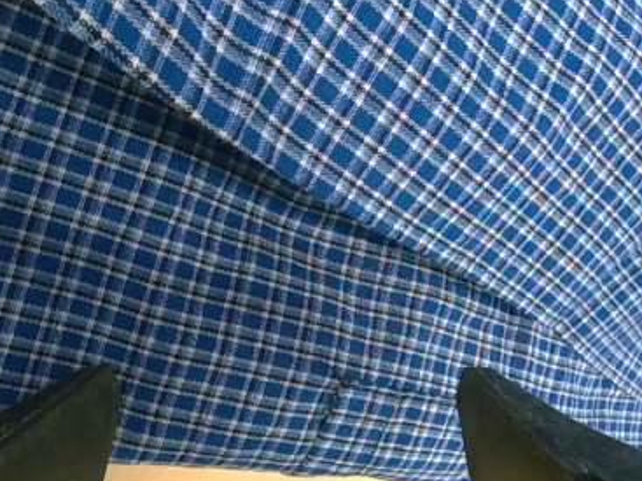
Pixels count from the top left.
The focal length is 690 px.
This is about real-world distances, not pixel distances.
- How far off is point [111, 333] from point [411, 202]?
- Roughly 7.0 centimeters
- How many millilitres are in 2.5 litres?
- There are 2500 millilitres in 2.5 litres.
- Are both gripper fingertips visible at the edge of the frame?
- Yes, both are visible.
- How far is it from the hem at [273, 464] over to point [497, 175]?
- Roughly 8.6 centimeters
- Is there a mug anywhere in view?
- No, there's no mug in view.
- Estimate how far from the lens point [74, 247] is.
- Roughly 14.0 centimeters
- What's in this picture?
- Blue, white and black checked fabric, with one layer folded over another, lies on a pale tan surface between two dark gripper fingers.
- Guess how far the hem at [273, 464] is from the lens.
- Roughly 16.3 centimeters
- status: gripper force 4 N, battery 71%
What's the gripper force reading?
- The gripper force is 4 N.
